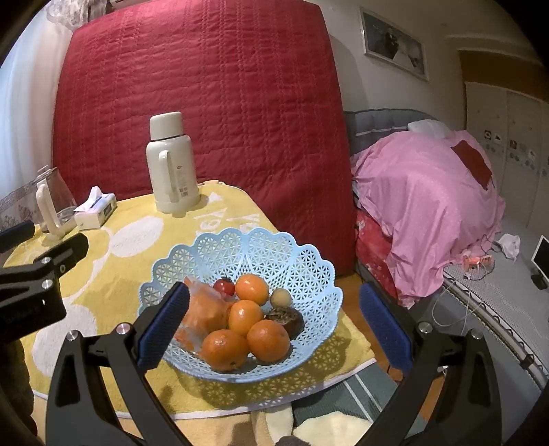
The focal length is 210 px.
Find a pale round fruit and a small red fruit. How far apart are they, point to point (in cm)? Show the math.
Pale round fruit: at (281, 297), depth ≈ 23.5 cm
Small red fruit: at (224, 287), depth ≈ 23.8 cm
Gap in the image plane ≈ 6.8 cm
Depth gap = 23.8 - 23.5 = 0.3 cm
Straight-line distance = √(gap in the image plane² + depth gap²) = √(6.8² + 0.3²) = 6.8 cm
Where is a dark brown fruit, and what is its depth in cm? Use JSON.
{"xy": [287, 316], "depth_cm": 20.4}
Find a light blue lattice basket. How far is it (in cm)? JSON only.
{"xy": [240, 254], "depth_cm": 30.2}
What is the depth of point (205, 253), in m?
0.29
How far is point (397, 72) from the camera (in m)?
1.45
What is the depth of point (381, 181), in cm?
107.3
